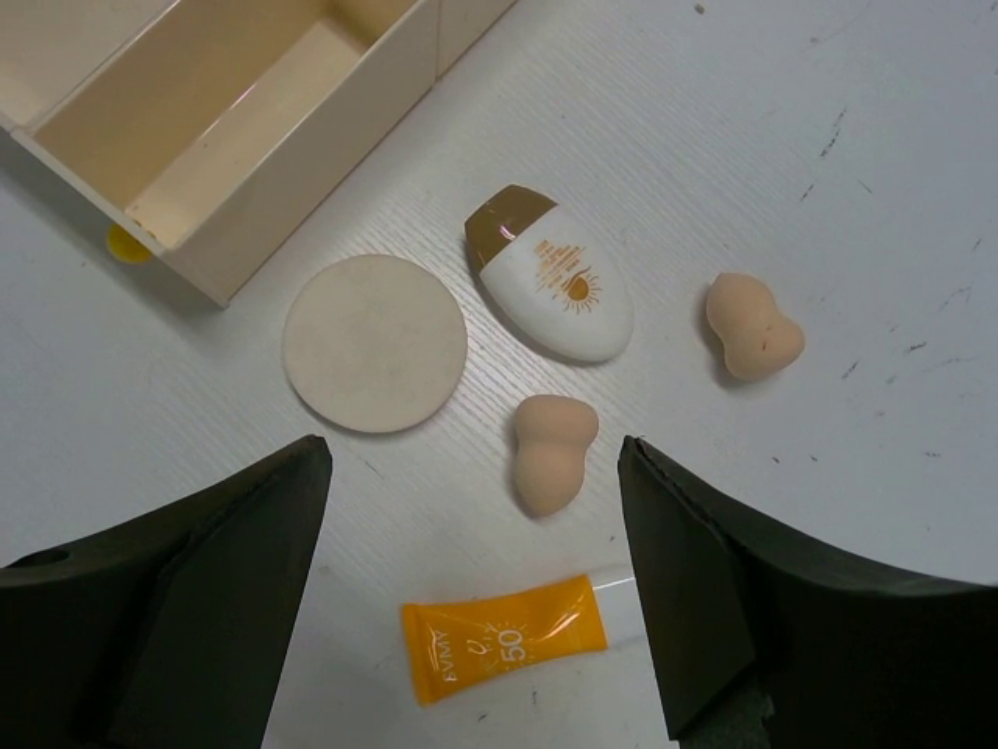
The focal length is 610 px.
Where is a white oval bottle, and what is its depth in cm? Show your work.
Location: (551, 294)
Endpoints: (490, 200), (611, 357)
Span in the image = sqrt((611 - 490)^2 + (357 - 200)^2) = 198 px
Actual span: about 9.9 cm
Distance = focal length * actual span / span in the image = 610 * 9.9 / 198 = 30.5 cm
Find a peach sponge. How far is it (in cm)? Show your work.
Location: (549, 453)
Endpoints: (555, 395), (555, 512)
Span in the image = 512 - 395 = 117 px
Actual span: about 5.4 cm
Distance = focal length * actual span / span in the image = 610 * 5.4 / 117 = 28.2 cm
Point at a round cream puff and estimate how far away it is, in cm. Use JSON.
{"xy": [376, 344], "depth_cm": 29.6}
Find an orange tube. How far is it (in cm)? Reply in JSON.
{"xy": [502, 656], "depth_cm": 26.6}
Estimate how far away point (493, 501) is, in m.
0.300
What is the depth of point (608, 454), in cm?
31.0
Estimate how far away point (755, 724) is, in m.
0.075
